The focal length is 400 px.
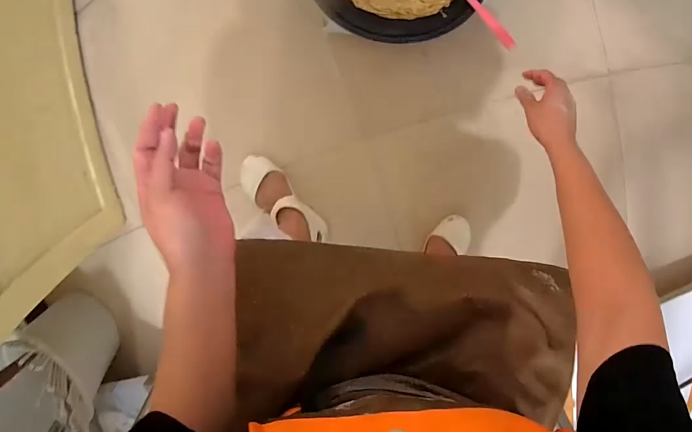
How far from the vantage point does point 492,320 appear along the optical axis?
0.480m

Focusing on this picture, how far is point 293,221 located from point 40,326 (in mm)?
779

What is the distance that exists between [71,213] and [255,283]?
19.42 inches

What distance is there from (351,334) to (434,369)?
113 mm

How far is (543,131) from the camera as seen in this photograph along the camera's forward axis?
43.0cm

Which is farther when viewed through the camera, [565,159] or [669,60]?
[669,60]

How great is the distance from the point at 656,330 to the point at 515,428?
0.512 ft

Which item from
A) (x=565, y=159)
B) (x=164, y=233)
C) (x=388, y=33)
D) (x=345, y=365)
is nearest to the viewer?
(x=164, y=233)

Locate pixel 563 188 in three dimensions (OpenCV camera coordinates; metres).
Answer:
(0.239, -0.033, 0.400)

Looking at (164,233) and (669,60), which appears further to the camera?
(669,60)

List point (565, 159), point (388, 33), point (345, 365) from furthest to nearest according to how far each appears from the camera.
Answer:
point (388, 33) > point (345, 365) > point (565, 159)

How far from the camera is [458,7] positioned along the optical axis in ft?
2.201

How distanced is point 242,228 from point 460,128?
0.508 meters

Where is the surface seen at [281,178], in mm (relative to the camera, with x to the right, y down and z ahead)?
(-138, -80, 857)

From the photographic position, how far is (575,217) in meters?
0.373

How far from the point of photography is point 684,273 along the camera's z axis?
2.104 ft

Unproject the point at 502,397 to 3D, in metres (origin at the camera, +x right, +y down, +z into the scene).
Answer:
(0.194, 0.229, 0.445)

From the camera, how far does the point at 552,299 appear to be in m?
0.476

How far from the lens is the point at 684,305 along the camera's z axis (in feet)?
2.589

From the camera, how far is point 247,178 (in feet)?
2.849

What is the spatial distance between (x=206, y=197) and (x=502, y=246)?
76.9 cm

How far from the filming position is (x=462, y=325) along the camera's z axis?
484 mm

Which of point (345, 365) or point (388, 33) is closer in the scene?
point (345, 365)
